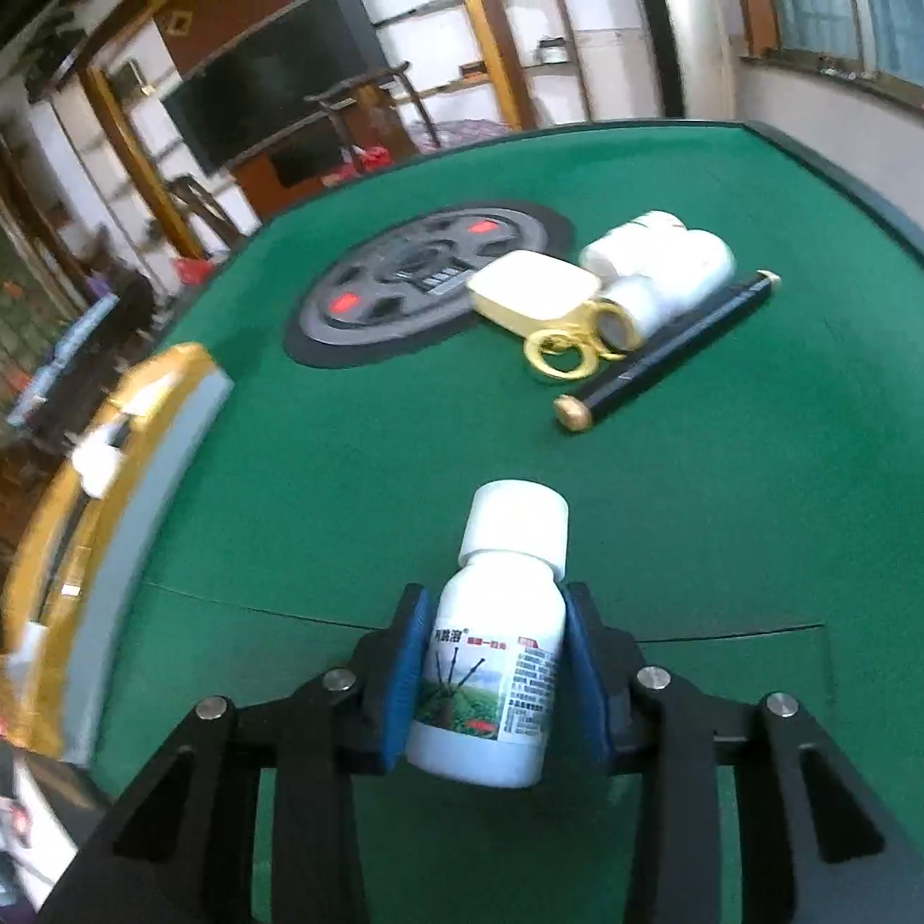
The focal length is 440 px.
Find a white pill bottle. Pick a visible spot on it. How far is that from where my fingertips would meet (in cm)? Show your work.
Where the fingertips would meet: at (498, 600), depth ≈ 12.9 cm
White pill bottle: at (484, 707), depth ≈ 8.6 cm
Forward = object depth - fingertip depth = 8.6 - 12.9 = -4.3 cm
Right of the fingertips ≈ -0.3 cm
Down from the fingertips ≈ 1.3 cm
Straight-line distance = √(forward² + right² + down²) = √((-4.3)² + (-0.3)² + 1.3²) = 4.5 cm
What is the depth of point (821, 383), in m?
0.148
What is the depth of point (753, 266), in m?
0.203
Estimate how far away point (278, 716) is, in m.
0.068
